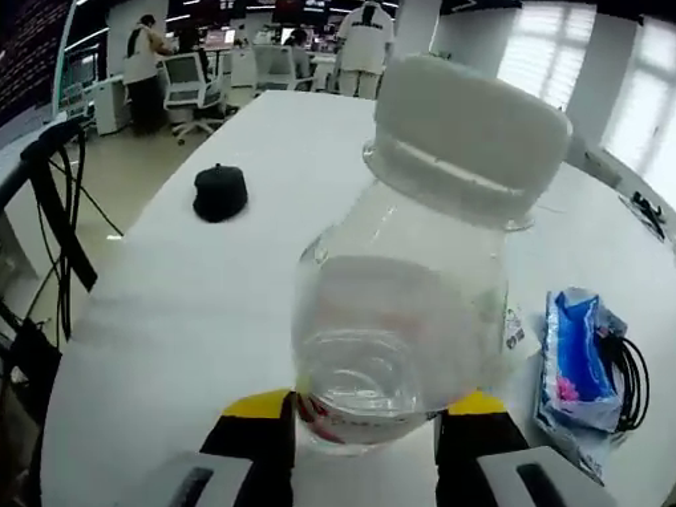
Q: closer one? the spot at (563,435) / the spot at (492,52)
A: spot at (563,435)
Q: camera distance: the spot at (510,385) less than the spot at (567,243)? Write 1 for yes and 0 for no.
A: 1
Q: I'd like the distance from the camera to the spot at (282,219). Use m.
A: 0.292
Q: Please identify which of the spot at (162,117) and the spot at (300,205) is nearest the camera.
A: spot at (300,205)
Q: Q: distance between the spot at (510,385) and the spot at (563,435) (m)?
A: 0.066
